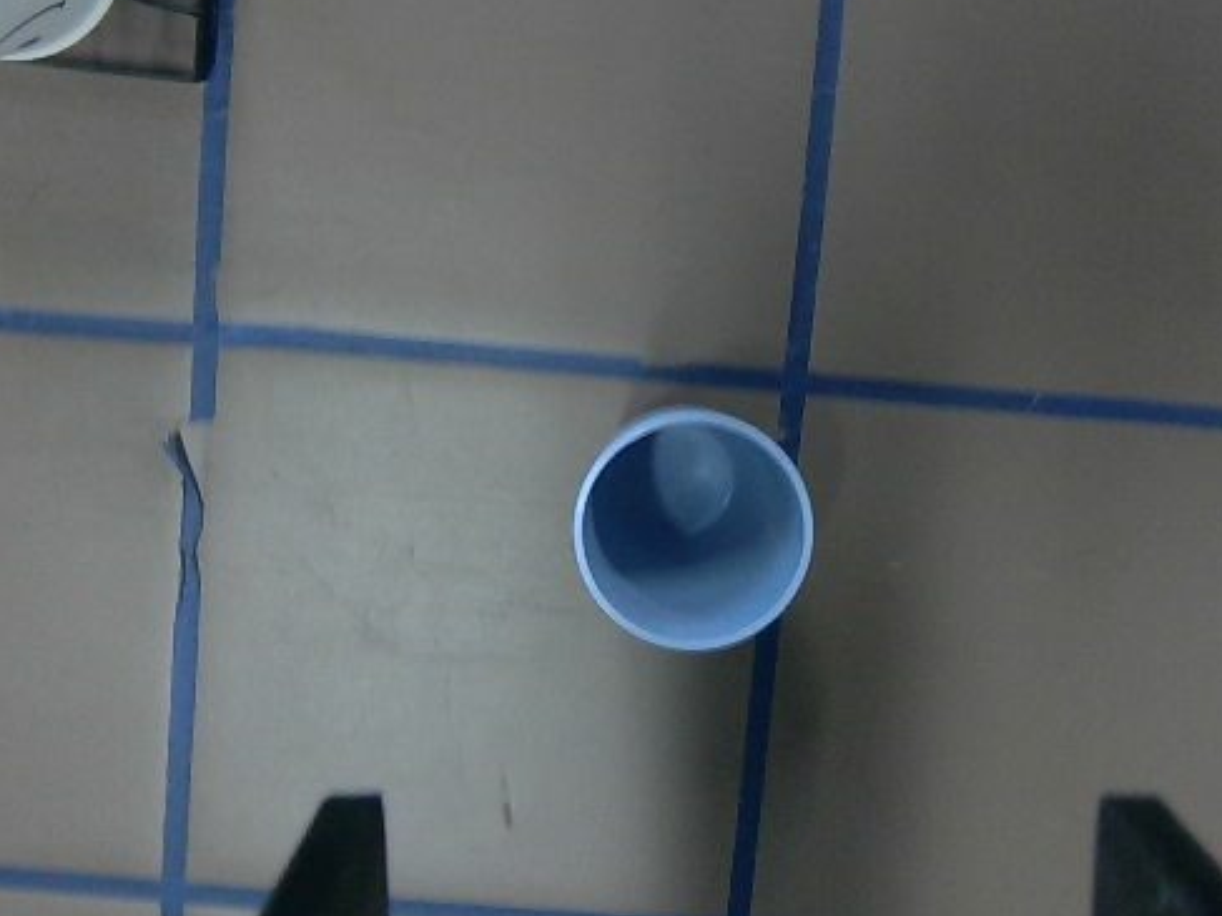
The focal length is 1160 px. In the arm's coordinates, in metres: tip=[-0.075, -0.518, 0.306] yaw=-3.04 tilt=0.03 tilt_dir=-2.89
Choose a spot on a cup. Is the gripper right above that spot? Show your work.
Cup: pixel (693, 515)
Where the gripper would land: (648, 464)
Offset right in the image ≈ 0.019 m
Offset up in the image ≈ -0.023 m
Image right, in the arm's axes = (cos(yaw), sin(yaw)) = (cos(-3.04), sin(-3.04)) = (-0.995, -0.101)
Image up, in the arm's axes = (-sin(yaw), cos(yaw)) = (0.101, -0.995)
Move = offset right · image right + offset up · image up = 0.019 · (-0.995, -0.101) + (-0.023) · (0.101, -0.995) = (-0.021, 0.021) m
Goal = tip + move = (-0.075, -0.518) + (-0.021, 0.021) = (-0.096, -0.497) m
Length of the move = √((-0.021)² + 0.021²) = 0.030 m
Lined up (within 0.02 m)? 0.030 ≥ 0.02, so no
